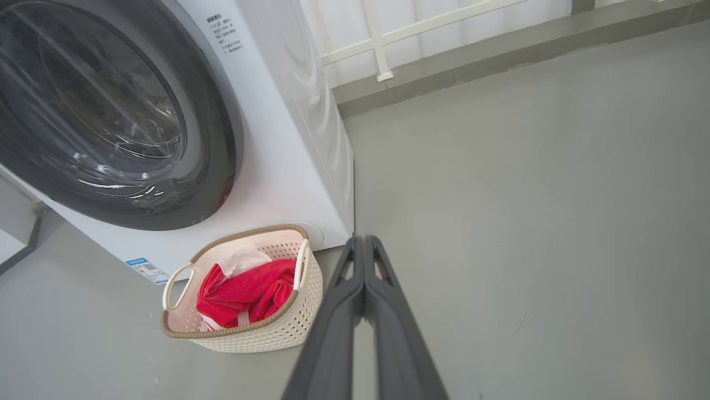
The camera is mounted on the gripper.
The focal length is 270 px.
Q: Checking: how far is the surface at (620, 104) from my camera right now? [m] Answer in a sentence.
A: The surface at (620, 104) sits about 0.776 m away.
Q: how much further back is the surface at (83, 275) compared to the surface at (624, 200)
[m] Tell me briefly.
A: 0.521 m behind.
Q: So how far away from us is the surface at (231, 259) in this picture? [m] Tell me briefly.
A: Around 0.549 m.
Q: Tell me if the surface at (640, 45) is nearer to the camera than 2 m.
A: yep
